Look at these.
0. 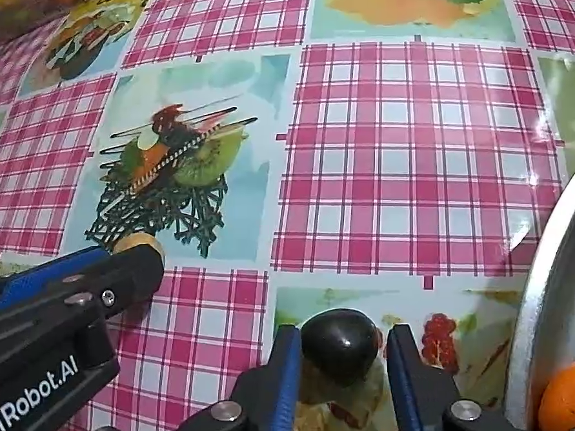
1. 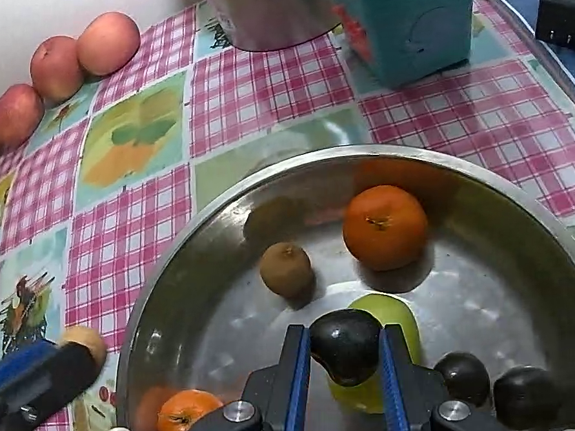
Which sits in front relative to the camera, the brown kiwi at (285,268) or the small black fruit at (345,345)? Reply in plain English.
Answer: I'd say the small black fruit.
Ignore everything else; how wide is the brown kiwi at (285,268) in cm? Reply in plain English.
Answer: 2.5 cm
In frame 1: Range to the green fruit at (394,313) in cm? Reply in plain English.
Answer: Estimated at 15.6 cm.
